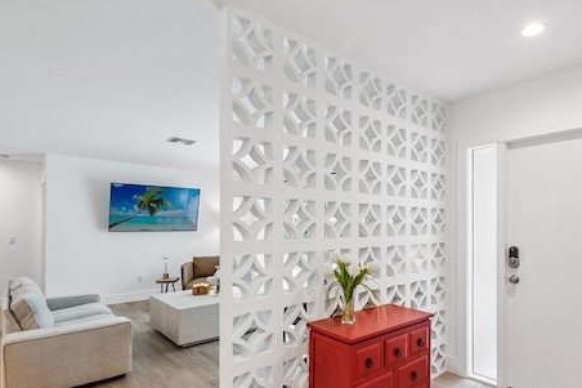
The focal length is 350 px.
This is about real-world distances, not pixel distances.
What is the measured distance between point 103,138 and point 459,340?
194 inches

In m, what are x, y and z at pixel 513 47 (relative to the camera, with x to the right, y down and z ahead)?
(1.47, -0.96, 2.18)

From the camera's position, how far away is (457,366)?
9.46ft

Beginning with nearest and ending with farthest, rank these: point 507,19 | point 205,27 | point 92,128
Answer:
point 507,19
point 205,27
point 92,128

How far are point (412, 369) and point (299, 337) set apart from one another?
0.78 meters

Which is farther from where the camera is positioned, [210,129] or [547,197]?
[210,129]

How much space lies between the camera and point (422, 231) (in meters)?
2.93

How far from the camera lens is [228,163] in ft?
6.23

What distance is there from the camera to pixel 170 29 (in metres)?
2.40

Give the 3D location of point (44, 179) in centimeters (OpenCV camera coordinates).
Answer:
(-379, -19, 602)

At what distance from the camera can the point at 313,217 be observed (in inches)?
87.3

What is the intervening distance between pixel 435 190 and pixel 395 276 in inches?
37.7

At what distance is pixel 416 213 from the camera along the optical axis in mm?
2867

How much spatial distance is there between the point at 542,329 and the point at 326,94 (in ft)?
7.91

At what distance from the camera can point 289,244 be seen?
210cm

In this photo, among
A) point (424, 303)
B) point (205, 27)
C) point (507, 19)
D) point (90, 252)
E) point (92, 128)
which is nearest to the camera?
point (507, 19)

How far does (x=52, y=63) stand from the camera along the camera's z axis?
2946 mm

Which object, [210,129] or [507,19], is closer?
[507,19]

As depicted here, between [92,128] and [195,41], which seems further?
[92,128]

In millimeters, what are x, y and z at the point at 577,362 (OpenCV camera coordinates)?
(2086, 1228, 2195)

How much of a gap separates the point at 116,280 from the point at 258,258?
16.8ft

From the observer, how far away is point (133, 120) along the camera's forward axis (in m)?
4.32

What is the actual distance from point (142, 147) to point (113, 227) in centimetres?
163
